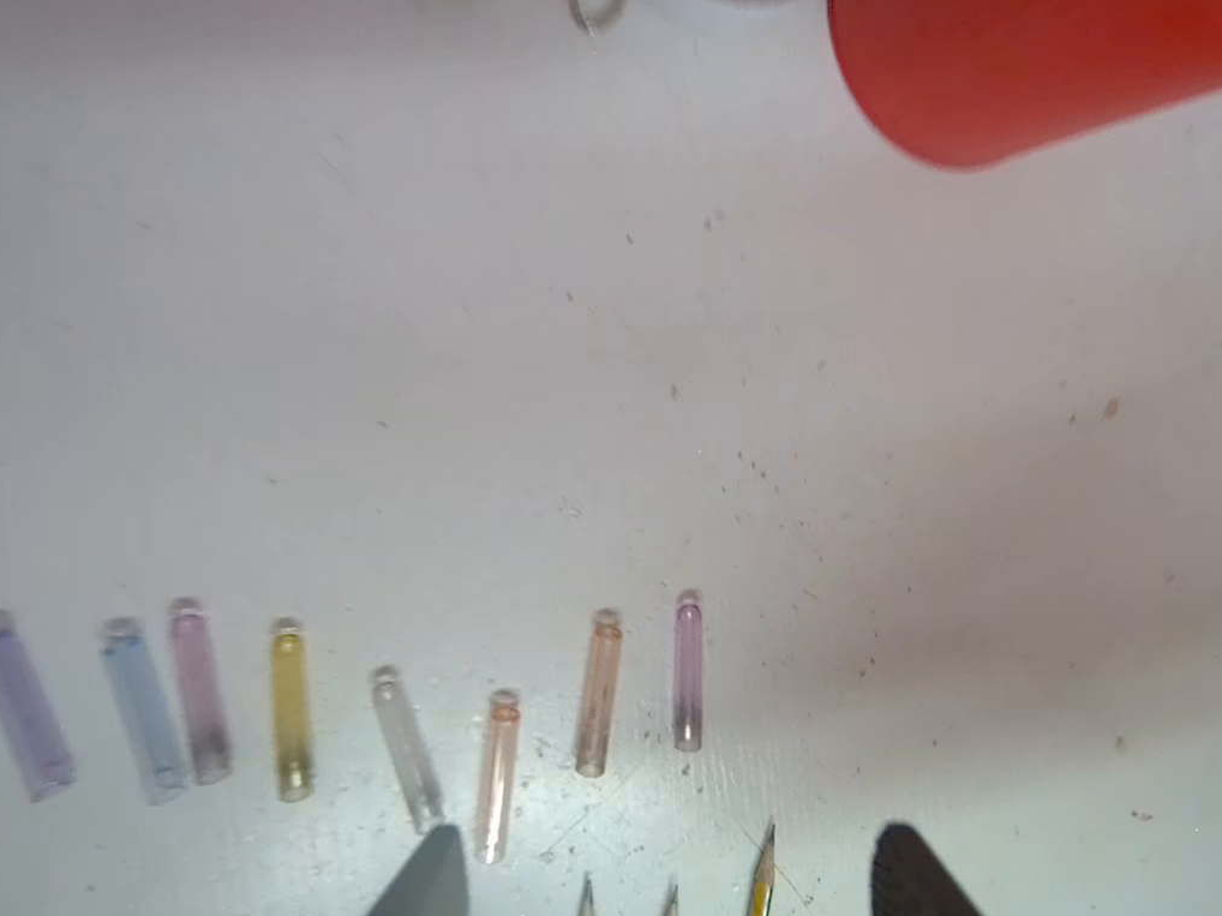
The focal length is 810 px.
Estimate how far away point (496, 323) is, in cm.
26.3
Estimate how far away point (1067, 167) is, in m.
0.319
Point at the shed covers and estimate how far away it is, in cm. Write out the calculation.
Position in the image: (287, 706)
Edges: (285, 619), (296, 801)
Apparent size = √((296 - 285)² + (801 - 619)²) = 182 px
Actual size ≈ 5.5 cm
Distance = focal length · actual size / apparent size = 810 · 5.5 / 182 = 24.5 cm
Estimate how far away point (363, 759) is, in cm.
26.1
